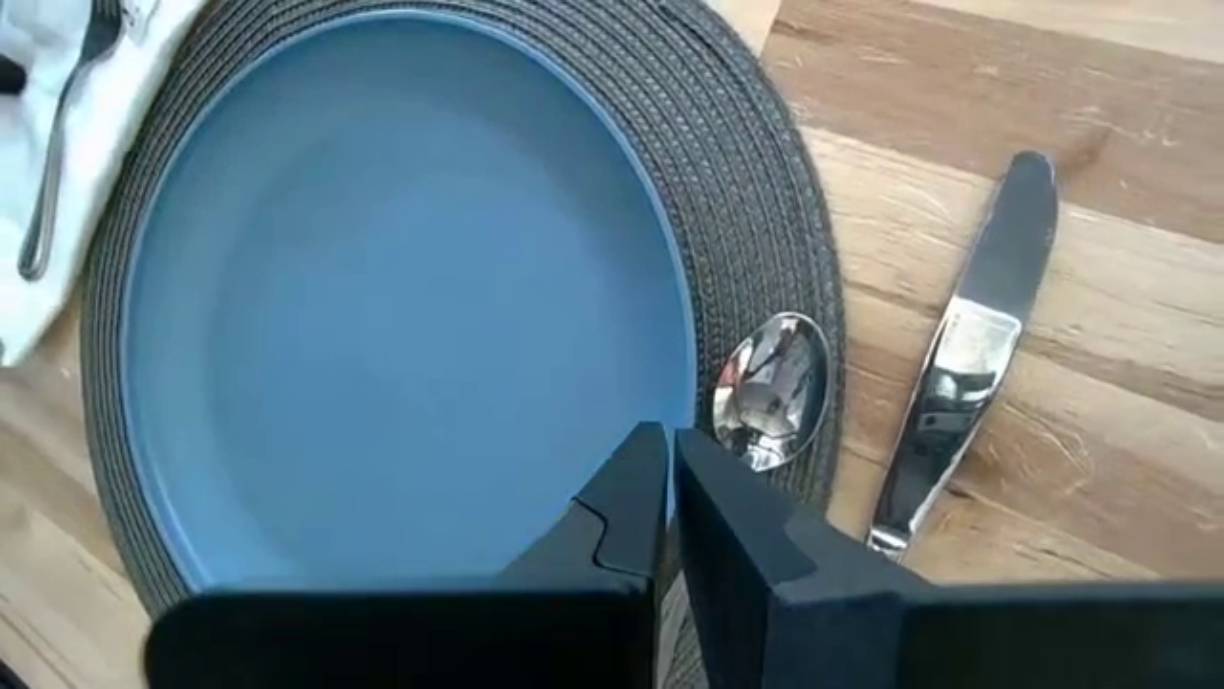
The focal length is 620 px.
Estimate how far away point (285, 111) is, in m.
0.270
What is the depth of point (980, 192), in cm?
18.3
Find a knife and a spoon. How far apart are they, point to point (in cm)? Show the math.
Knife: pixel (966, 385), depth ≈ 18.3 cm
Spoon: pixel (771, 385), depth ≈ 19.1 cm
Offset across the image ≈ 5.6 cm
Depth offset = 19.1 - 18.3 = 0.8 cm
Total distance = sqrt(offset across the image^2 + depth offset^2) = sqrt(5.6^2 + 0.8^2) = 5.7 cm
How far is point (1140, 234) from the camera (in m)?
0.170
